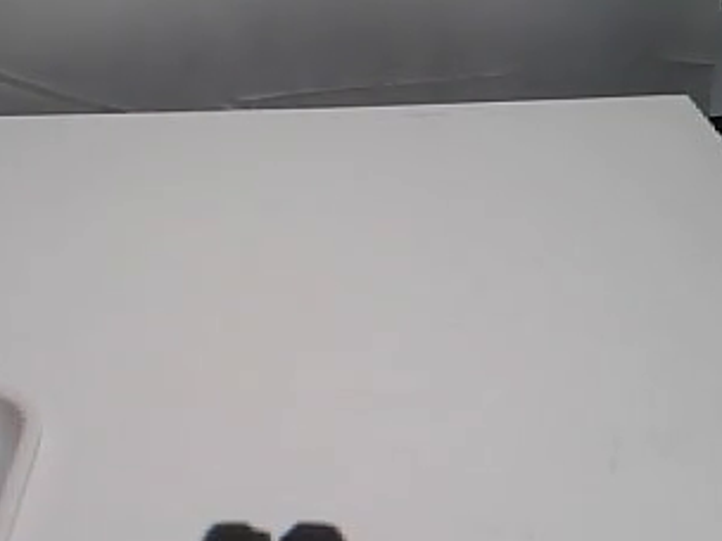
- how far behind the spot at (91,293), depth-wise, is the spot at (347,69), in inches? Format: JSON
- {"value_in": 11.7}
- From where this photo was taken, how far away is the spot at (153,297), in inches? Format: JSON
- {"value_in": 20.6}
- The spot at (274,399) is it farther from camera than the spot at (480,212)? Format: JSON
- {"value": false}
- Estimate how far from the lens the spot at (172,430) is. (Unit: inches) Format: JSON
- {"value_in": 17.2}
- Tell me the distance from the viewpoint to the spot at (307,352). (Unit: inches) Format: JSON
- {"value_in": 19.2}
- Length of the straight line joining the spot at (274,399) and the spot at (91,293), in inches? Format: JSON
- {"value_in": 4.7}
